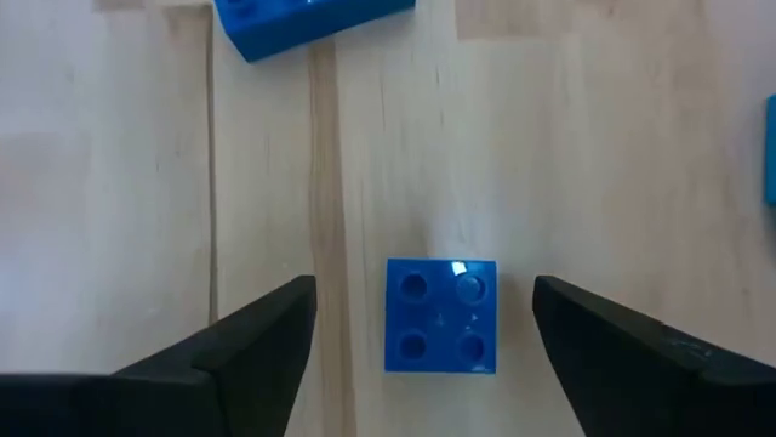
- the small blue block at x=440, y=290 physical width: 1.2 inches
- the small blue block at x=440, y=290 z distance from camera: 4.3 inches
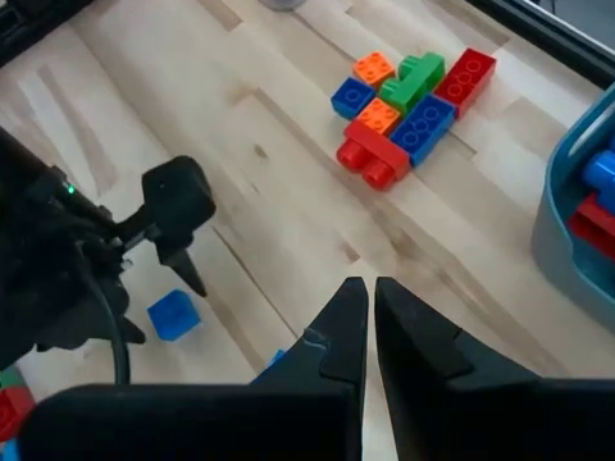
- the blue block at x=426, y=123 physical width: 1.5 inches
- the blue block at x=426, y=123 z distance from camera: 14.9 inches
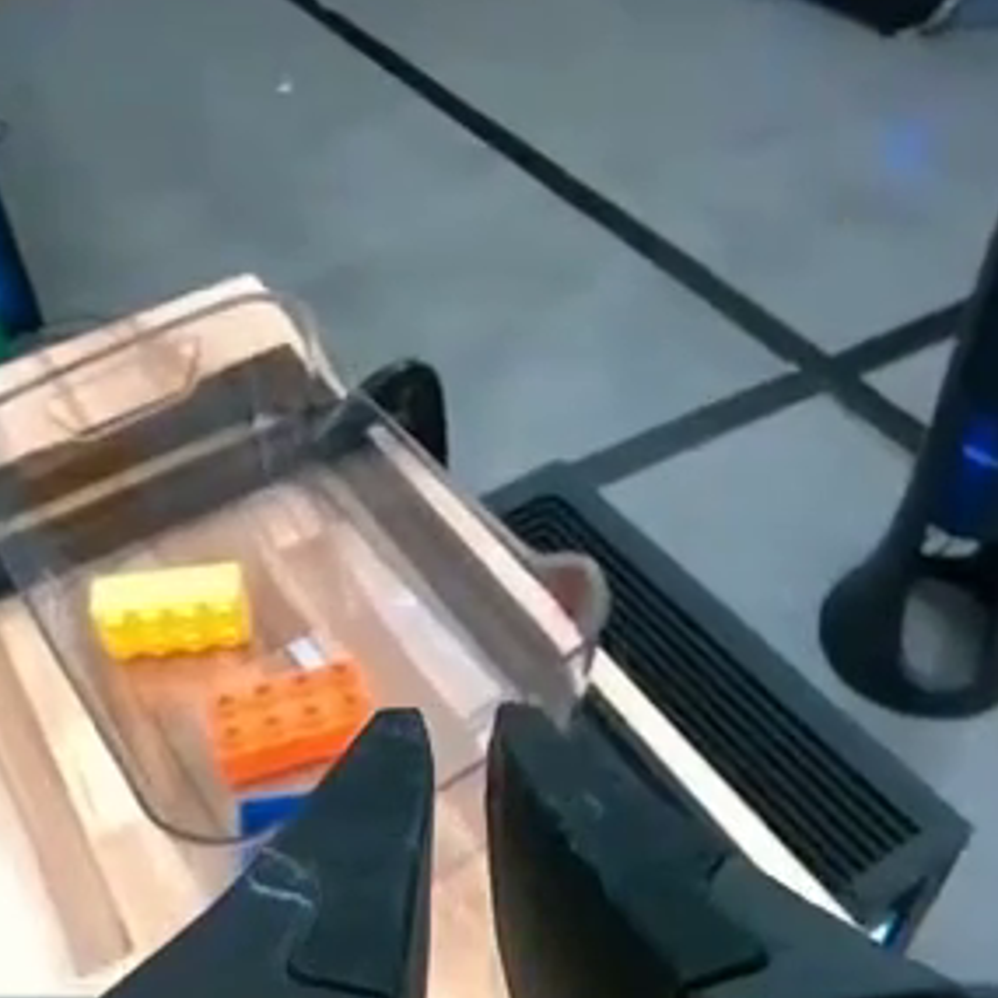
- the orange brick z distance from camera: 17.7 inches
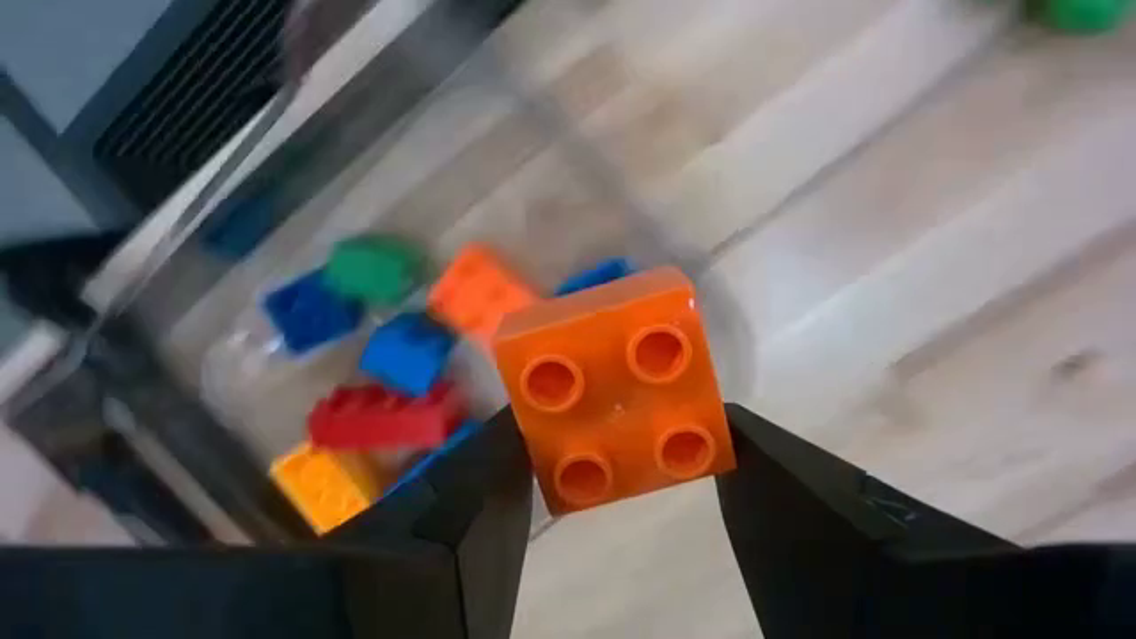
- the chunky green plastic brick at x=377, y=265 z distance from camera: 9.4 inches
